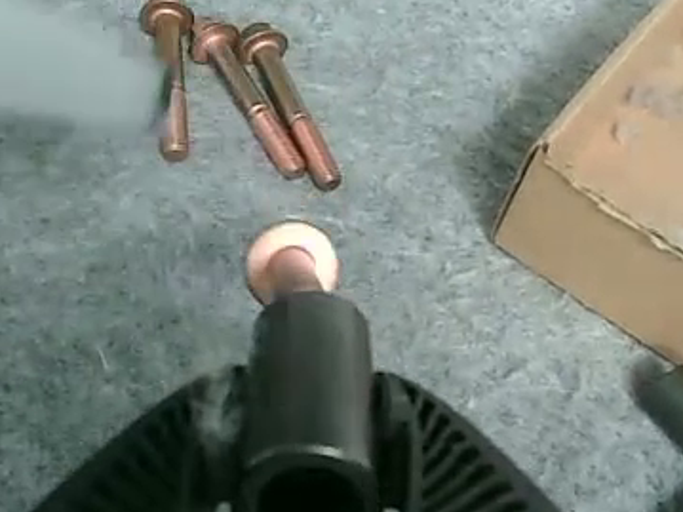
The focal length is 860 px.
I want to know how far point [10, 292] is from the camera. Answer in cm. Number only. 26.4
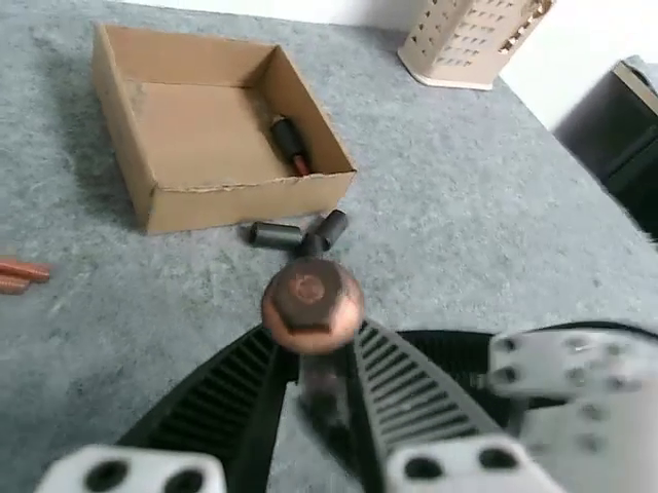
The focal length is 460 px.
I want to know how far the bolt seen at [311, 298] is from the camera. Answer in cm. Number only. 10.7
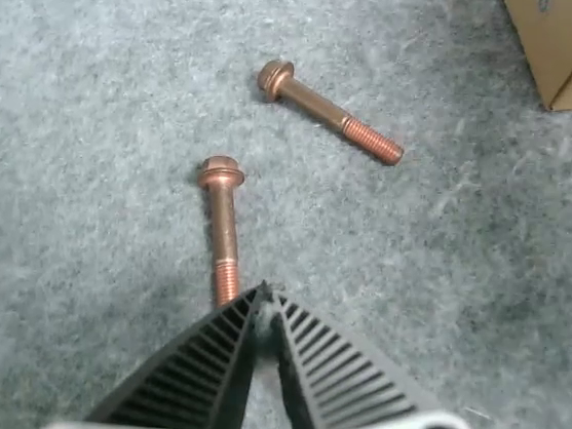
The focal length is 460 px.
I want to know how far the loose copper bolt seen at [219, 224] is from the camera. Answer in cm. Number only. 19.6
